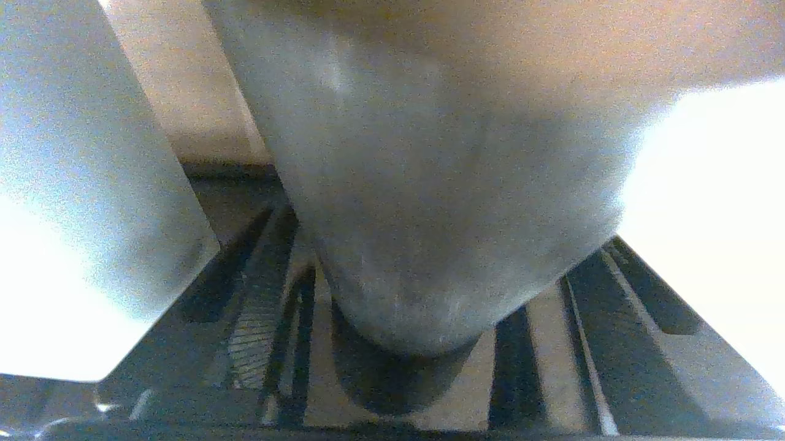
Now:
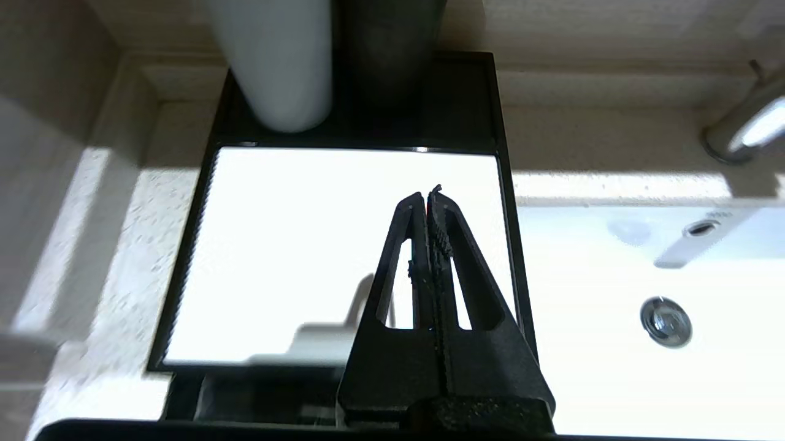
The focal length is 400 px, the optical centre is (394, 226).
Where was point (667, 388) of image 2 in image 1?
out of view
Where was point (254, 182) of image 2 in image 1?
out of view
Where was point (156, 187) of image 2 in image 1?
out of view
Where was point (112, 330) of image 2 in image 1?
out of view
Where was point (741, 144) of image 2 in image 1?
out of view
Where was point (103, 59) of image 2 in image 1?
out of view
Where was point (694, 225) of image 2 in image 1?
out of view
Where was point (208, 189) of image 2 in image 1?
out of view
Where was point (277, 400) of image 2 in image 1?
out of view
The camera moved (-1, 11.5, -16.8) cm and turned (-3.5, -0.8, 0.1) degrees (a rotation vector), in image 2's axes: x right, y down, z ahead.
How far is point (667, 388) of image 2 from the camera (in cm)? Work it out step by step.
In image 1: out of view, so can't triangulate
Estimated depth ≈ 41.9 cm
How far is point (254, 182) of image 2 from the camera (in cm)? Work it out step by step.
In image 1: out of view, so can't triangulate
Estimated depth ≈ 27.0 cm
